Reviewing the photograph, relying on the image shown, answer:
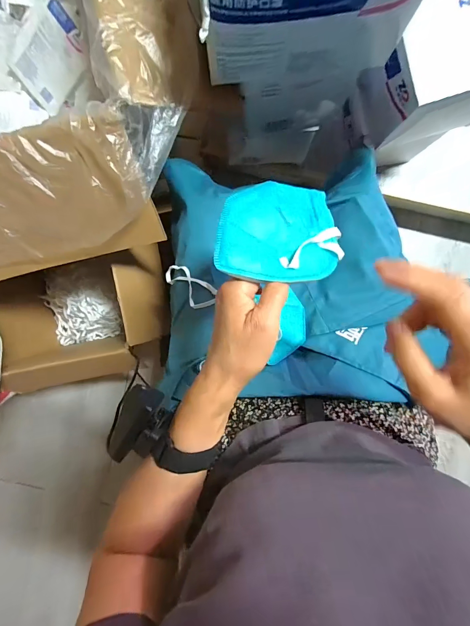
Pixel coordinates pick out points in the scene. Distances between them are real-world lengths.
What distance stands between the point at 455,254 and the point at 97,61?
987 mm

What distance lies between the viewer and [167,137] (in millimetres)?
448

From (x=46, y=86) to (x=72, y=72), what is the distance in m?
0.06

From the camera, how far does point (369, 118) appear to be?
2.186 feet

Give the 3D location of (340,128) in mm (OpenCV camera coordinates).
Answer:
(243, -425, 720)

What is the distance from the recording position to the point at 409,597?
170 mm

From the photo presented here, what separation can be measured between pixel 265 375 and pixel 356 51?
0.47m

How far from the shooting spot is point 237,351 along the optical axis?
26.0cm

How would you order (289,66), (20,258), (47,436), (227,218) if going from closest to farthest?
(227,218), (289,66), (20,258), (47,436)

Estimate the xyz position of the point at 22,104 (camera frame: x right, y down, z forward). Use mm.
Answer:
(-418, -412, 617)

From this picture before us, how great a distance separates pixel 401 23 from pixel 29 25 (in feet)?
2.04

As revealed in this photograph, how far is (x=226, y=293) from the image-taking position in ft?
0.88

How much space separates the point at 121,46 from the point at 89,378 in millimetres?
861

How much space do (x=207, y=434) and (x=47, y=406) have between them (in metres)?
0.85

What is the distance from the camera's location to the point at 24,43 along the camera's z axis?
1.884 ft

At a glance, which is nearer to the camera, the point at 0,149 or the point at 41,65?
the point at 0,149

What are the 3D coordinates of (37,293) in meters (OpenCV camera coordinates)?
(-0.547, -0.055, 0.867)

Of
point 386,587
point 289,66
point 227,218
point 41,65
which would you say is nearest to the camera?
point 386,587

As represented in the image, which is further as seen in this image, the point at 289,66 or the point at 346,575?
the point at 289,66

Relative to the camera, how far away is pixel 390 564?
0.604 feet

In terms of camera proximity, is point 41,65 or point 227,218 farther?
point 41,65

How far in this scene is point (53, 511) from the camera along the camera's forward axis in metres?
1.00

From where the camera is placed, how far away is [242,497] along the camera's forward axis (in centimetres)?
23.8
